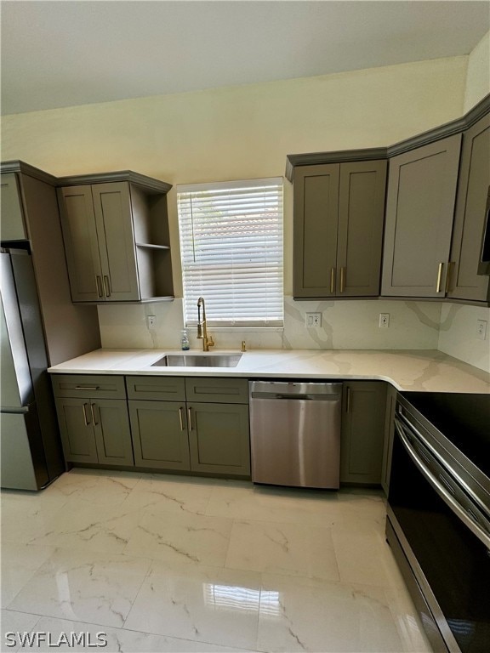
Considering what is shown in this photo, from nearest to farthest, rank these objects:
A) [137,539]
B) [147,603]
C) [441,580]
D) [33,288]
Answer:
[441,580], [147,603], [137,539], [33,288]

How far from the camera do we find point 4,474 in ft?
6.99

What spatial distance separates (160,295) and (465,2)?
2750mm

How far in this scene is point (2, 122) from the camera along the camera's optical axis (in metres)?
2.53

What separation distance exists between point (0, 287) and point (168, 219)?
1338mm

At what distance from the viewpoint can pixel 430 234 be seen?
176cm

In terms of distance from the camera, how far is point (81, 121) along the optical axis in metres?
2.45

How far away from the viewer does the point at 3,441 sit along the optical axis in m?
2.08

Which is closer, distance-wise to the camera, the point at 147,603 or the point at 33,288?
the point at 147,603

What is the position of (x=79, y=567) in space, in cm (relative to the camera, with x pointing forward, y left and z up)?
(157, 94, -137)

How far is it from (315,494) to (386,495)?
1.60 ft

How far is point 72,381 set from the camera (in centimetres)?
221

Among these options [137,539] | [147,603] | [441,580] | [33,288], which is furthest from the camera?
[33,288]

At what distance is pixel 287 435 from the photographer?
1.96m

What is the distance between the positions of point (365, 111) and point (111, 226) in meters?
2.17

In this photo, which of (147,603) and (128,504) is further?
(128,504)

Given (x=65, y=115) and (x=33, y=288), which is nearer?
(x=33, y=288)

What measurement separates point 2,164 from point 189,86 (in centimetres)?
150

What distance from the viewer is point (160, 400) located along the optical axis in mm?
2123

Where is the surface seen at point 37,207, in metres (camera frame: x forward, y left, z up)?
(2.04, 1.54, 0.88)

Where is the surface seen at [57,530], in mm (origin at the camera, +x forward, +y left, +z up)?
(1826, 1242, -1349)

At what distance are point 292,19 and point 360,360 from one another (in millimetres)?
2207

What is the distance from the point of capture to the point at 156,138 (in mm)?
2396
